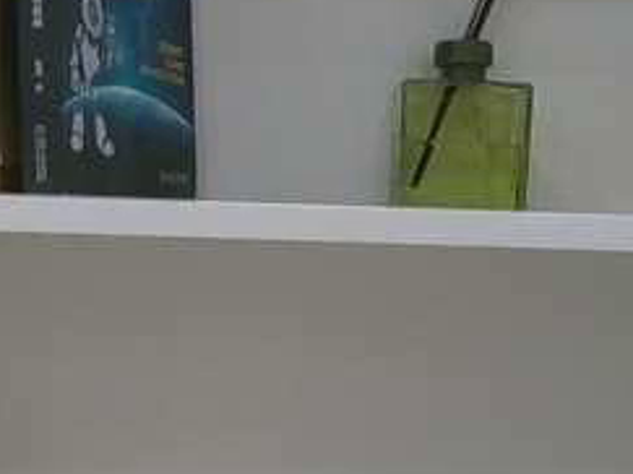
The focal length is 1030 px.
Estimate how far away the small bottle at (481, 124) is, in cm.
71.8
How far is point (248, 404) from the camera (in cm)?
75.9
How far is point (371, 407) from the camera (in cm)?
76.2
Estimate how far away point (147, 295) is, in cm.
74.8
